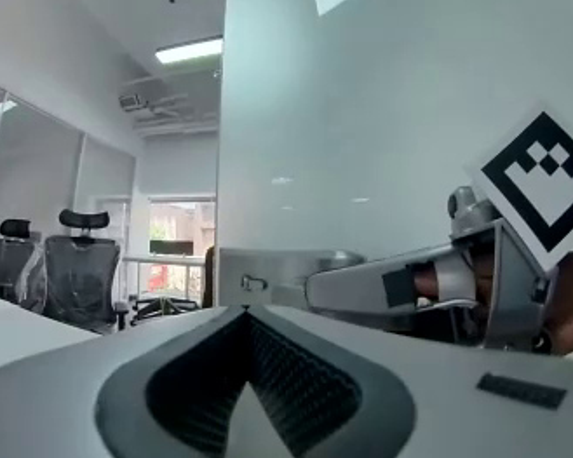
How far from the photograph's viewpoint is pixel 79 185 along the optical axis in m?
2.779

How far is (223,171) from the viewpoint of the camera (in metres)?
0.349

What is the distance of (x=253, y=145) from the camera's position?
34.4 cm

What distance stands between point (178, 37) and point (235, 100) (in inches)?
142.01

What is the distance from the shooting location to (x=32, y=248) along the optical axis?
1687 millimetres

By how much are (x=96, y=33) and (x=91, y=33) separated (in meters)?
0.073

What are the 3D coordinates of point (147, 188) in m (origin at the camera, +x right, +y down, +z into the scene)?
(-2.464, -0.662, 4.196)

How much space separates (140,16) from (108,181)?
243.0 centimetres

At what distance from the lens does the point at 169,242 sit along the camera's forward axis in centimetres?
407.4

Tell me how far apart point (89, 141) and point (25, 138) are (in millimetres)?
1003

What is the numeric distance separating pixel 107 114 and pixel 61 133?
92.1 cm

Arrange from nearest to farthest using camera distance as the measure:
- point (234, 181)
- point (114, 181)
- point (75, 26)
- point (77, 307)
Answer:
point (234, 181), point (77, 307), point (75, 26), point (114, 181)

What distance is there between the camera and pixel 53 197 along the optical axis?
2.392 m

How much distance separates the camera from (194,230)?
4244mm

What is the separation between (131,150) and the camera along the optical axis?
3804 mm

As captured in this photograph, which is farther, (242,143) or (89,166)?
(89,166)

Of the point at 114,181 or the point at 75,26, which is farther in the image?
the point at 114,181

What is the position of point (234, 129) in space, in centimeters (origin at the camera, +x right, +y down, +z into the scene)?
(-7.3, -14.2, 35.1)

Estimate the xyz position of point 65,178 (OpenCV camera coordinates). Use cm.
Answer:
(-274.7, -54.4, 254.1)

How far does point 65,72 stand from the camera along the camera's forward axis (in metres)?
2.130

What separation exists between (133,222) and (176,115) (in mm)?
1955

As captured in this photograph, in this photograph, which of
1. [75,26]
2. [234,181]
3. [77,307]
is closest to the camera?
[234,181]

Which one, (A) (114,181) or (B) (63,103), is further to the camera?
(A) (114,181)
